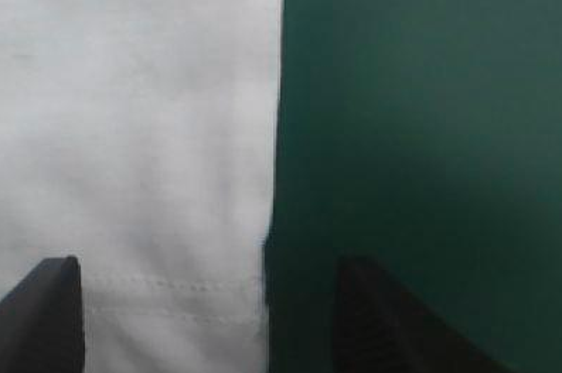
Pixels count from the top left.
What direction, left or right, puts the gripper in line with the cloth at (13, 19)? left
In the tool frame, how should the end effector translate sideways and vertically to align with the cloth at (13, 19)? left 3.6 cm; up 4.5 cm
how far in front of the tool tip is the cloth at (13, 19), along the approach 3.0 cm
